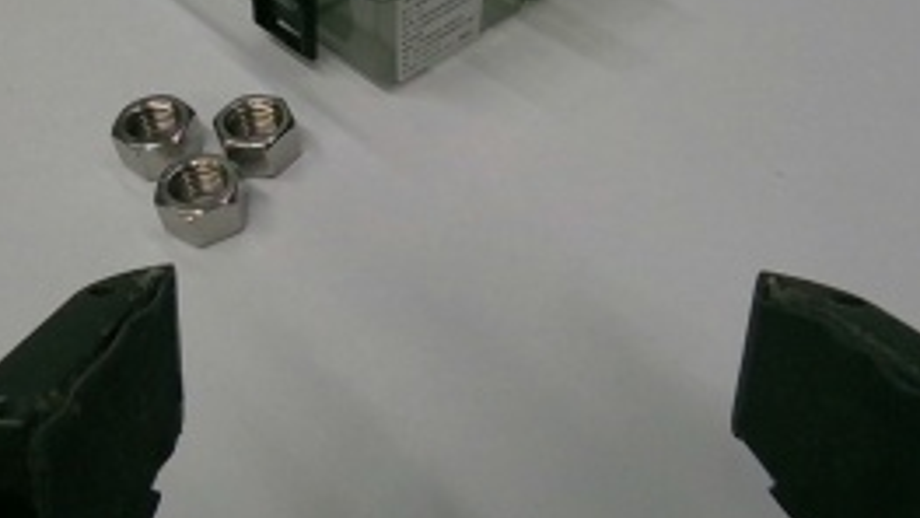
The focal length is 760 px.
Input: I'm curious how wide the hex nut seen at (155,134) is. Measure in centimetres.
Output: ~2.2 cm.
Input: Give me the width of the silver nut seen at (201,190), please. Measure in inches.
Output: ~0.8 in.
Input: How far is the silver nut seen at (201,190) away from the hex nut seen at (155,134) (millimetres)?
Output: ~27 mm.
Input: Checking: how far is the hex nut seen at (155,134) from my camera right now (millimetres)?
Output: ~215 mm.
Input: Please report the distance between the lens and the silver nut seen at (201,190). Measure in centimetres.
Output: ~20.2 cm.
